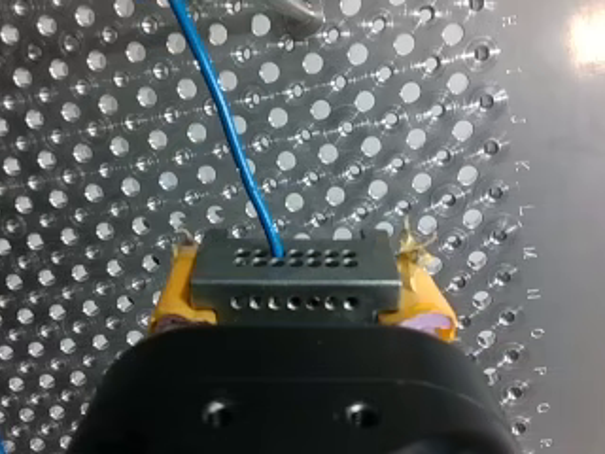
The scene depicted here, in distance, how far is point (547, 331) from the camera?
27.1 cm

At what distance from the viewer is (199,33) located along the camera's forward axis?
25.8cm

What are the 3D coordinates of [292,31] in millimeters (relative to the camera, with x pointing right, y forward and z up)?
(-5, 252, 87)

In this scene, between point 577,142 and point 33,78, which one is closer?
point 577,142

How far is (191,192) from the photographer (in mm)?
280

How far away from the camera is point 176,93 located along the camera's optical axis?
0.267 m

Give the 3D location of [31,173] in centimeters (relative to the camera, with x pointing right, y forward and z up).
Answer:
(-13.9, 28.9, 2.8)

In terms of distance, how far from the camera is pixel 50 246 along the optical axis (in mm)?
298

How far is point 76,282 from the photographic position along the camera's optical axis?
0.988ft

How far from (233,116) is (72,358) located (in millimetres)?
165

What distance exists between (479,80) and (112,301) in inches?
8.37

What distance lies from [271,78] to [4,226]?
164mm

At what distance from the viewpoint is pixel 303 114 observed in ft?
0.856

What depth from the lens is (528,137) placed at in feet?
0.819

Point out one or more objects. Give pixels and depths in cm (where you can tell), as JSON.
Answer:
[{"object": "table", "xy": [36, 142], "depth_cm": 28.4}, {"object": "connector", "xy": [290, 275]}]

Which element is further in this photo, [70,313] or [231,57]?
[70,313]

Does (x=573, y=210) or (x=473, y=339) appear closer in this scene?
(x=573, y=210)

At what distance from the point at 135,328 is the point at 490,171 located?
7.79 inches
